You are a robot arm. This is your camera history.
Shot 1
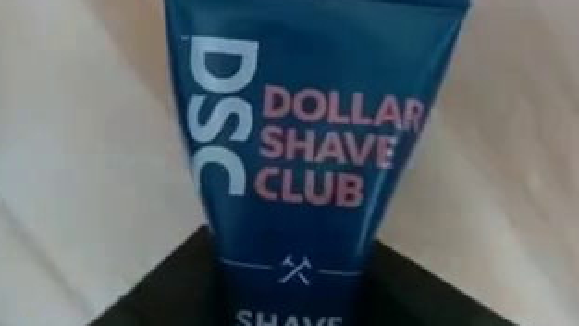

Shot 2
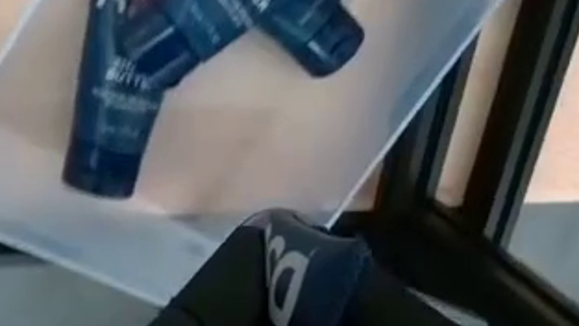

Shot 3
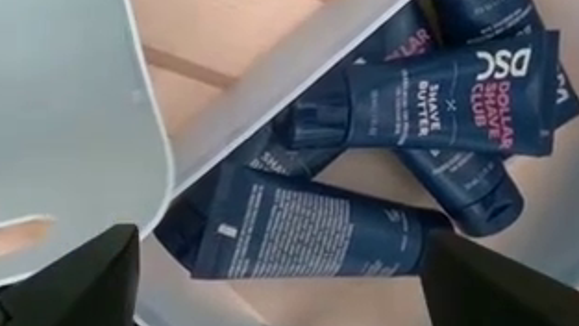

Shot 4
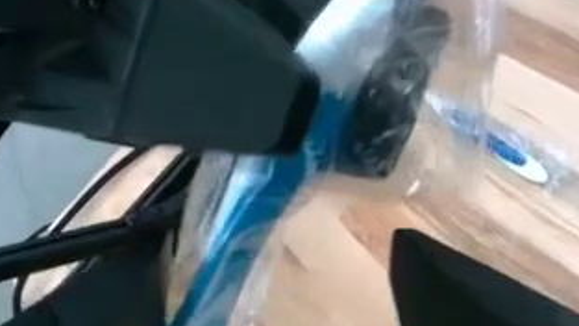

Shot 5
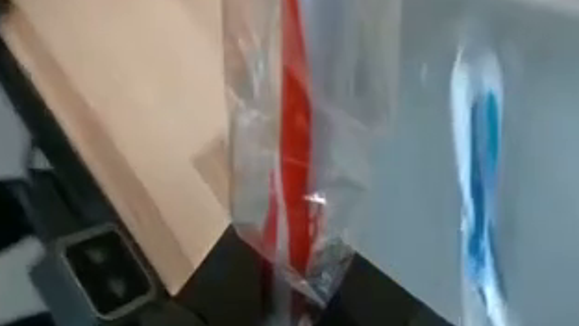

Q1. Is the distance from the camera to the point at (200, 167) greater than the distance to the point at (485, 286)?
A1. Yes.

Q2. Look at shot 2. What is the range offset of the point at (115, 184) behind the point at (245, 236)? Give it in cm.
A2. 12.7 centimeters.

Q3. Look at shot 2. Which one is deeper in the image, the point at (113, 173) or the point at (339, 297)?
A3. The point at (113, 173).

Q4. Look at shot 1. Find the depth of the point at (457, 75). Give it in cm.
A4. 11.6 centimeters.

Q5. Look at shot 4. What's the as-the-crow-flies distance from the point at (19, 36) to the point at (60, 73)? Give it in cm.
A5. 1.2 centimeters.

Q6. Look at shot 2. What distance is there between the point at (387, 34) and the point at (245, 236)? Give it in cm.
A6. 18.7 centimeters.

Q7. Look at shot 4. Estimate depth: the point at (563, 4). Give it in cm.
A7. 45.5 centimeters.

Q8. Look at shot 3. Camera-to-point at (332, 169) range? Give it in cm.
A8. 25.0 centimeters.

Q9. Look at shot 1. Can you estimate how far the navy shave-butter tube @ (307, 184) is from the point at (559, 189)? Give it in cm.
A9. 6.7 centimeters.

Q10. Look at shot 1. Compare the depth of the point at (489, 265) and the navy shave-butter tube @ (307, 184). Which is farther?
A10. The point at (489, 265).

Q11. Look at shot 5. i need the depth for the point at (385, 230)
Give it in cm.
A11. 26.7 centimeters.

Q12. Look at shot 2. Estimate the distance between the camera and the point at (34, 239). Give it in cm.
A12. 18.0 centimeters.

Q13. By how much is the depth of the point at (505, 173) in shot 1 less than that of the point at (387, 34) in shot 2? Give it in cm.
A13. 14.4 centimeters.

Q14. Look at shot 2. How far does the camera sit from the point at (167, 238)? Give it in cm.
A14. 25.3 centimeters.

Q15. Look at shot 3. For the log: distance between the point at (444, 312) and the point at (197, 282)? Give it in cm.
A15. 16.1 centimeters.

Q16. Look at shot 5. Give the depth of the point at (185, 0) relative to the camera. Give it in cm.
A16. 28.8 centimeters.

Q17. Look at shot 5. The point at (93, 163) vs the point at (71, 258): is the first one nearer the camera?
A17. No.

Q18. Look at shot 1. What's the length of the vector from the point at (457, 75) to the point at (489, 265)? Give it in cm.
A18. 4.2 centimeters.

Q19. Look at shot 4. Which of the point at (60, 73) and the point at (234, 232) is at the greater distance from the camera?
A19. The point at (60, 73).

